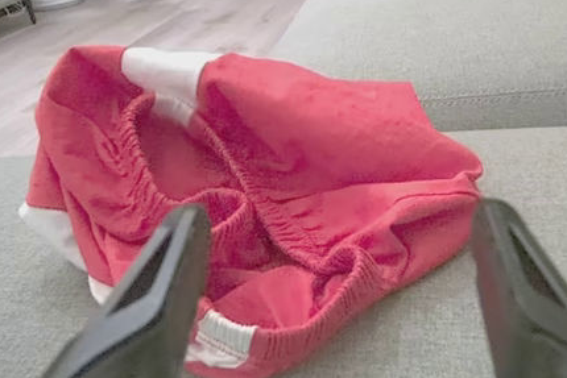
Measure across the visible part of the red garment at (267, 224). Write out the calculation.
True size: about 19.6 cm
Edges: (30, 184), (451, 255)
Size in the image = sqrt((451 - 30)^2 + (255 - 184)^2) = 427 px
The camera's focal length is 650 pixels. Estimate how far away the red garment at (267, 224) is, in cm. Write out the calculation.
Depth = focal length * true size / size in the image = 650 * 19.6 / 427 = 29.8 cm
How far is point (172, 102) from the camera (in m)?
0.297
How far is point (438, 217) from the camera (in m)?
0.292
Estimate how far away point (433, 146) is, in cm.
31.7
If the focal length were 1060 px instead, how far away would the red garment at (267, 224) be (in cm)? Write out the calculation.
Depth = focal length * true size / size in the image = 1060 * 19.6 / 427 = 48.7 cm
